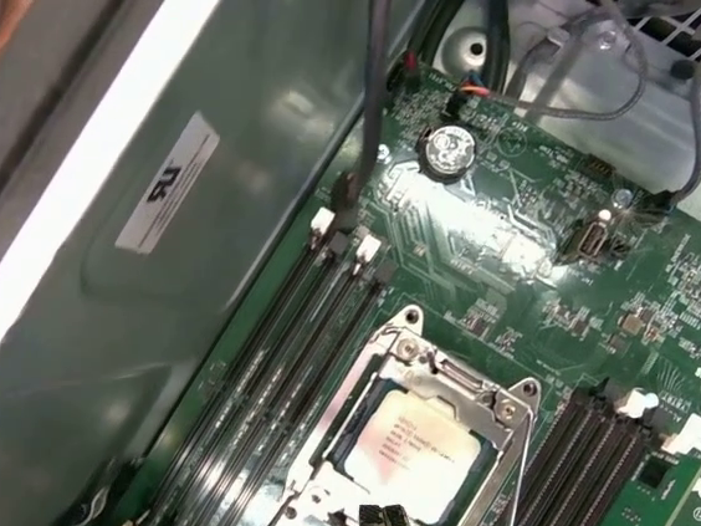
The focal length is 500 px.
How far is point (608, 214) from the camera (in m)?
0.191
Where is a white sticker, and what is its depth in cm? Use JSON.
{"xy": [165, 193], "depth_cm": 10.1}
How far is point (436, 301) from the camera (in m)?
0.203
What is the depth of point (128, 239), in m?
0.097
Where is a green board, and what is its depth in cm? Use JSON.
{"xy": [472, 245], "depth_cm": 20.4}
